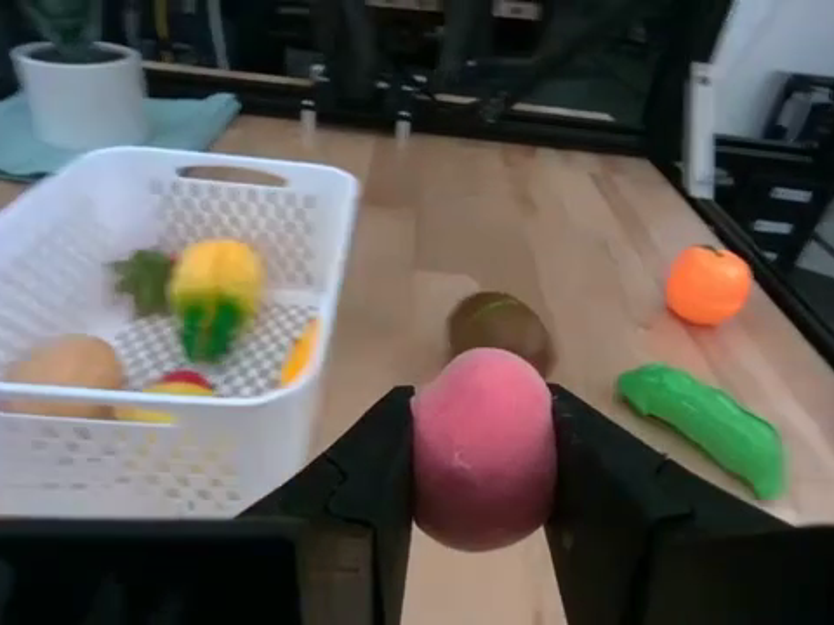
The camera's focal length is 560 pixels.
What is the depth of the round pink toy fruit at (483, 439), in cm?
9.5
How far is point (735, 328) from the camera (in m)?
0.392
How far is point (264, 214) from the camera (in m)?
0.333
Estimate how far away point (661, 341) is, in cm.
36.9
